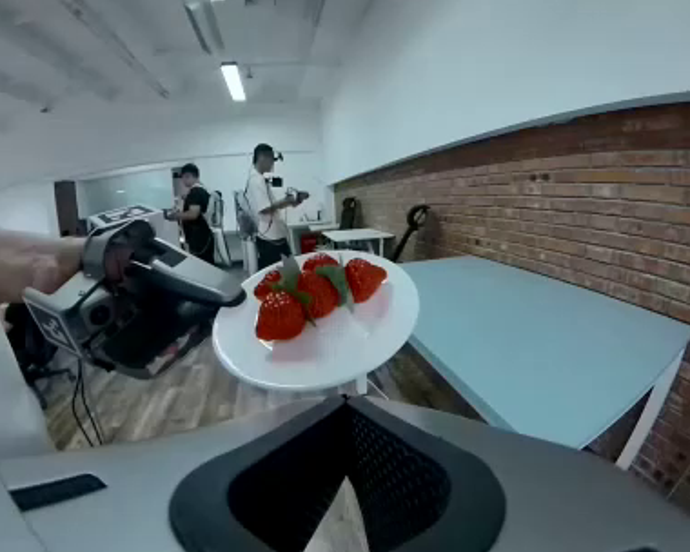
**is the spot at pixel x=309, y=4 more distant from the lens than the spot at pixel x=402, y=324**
yep

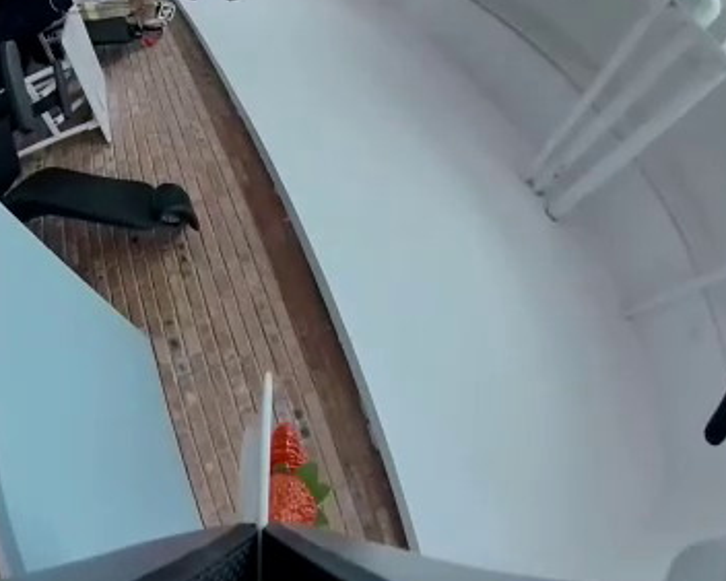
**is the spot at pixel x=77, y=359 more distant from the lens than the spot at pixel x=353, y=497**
nope

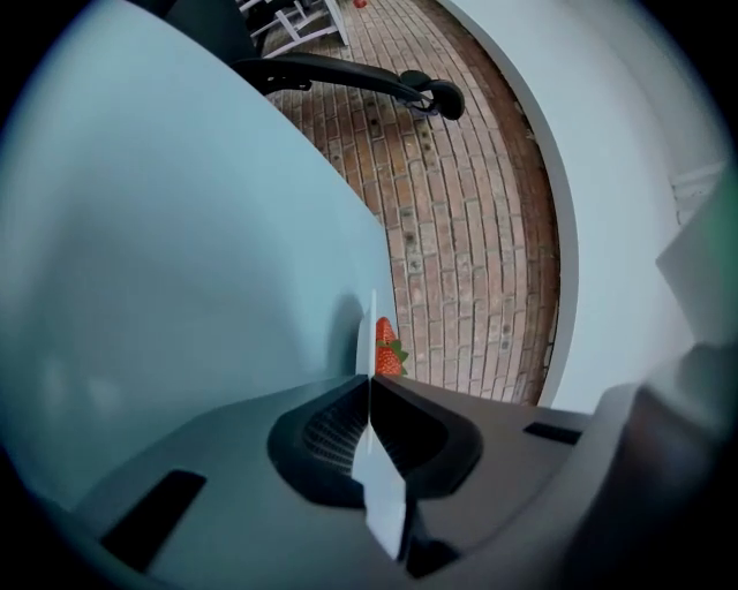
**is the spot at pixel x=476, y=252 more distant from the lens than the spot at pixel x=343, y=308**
yep

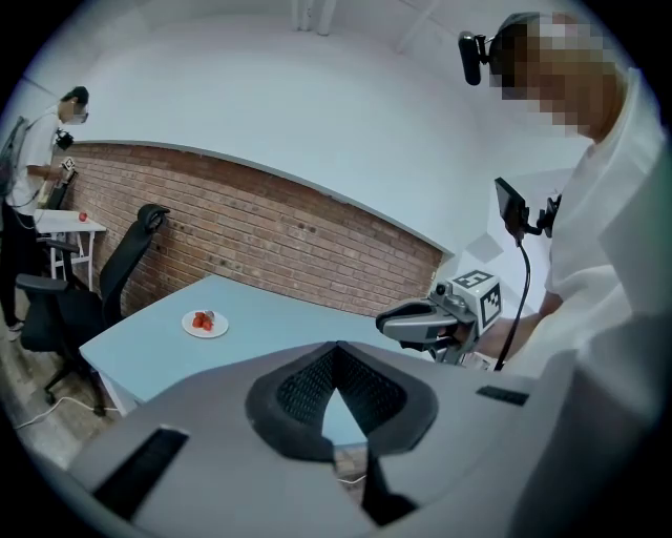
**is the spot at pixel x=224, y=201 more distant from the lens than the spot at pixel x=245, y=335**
yep

